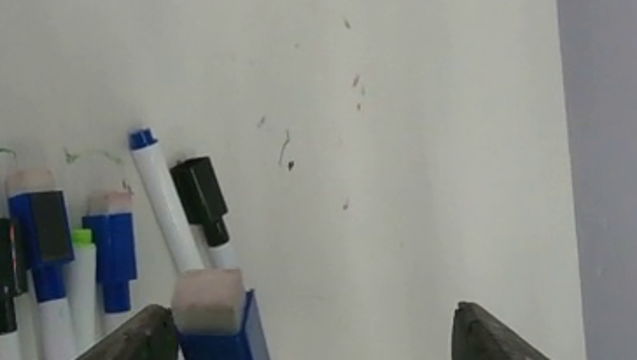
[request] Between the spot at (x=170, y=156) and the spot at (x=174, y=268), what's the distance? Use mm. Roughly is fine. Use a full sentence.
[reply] From the spot at (x=170, y=156) to the spot at (x=174, y=268) it is 42 mm.
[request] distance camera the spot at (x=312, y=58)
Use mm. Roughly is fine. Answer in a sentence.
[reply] The camera's distance to the spot at (x=312, y=58) comes out to 359 mm.
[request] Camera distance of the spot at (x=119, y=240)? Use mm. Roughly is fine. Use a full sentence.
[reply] The distance between the lens and the spot at (x=119, y=240) is 249 mm.
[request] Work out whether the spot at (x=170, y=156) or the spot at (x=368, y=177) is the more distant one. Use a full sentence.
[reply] Given the spot at (x=170, y=156) and the spot at (x=368, y=177), the farther one from the lens is the spot at (x=368, y=177).
